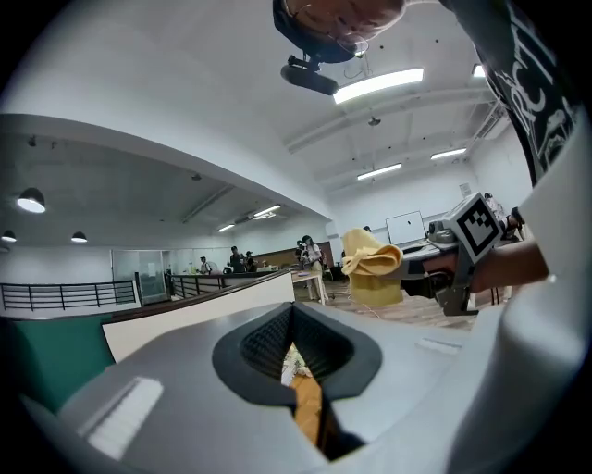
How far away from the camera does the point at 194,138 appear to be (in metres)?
0.930

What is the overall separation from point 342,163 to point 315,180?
93.1 centimetres

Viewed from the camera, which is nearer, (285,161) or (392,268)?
(392,268)

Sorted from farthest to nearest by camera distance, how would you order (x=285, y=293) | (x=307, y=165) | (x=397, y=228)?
(x=397, y=228)
(x=307, y=165)
(x=285, y=293)

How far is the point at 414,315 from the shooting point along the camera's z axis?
61.45 inches

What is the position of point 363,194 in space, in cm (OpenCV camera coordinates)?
(237.1, -150.1, 458.7)

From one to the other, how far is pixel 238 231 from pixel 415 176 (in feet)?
22.436

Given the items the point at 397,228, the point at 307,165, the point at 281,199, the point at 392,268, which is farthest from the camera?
the point at 397,228

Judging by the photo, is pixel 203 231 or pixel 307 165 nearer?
pixel 307 165

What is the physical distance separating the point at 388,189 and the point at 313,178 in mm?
2794

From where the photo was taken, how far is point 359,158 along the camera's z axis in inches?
137.89

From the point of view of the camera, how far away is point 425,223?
3.755 meters

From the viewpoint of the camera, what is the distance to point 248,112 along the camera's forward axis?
5.465ft

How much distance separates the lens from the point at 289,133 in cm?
251.4

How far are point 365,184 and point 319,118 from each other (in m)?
3.075

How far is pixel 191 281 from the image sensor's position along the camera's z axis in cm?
309.4

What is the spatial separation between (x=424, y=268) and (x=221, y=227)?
18.054ft

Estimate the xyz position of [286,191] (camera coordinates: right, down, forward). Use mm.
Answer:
(-174, -781, 2306)

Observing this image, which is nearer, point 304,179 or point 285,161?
point 285,161

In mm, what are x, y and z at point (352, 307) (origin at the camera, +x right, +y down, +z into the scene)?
(1062, 1338, 2361)

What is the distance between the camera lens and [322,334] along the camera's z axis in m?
0.069

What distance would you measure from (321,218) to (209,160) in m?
3.491

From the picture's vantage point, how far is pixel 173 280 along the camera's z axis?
11.406 feet
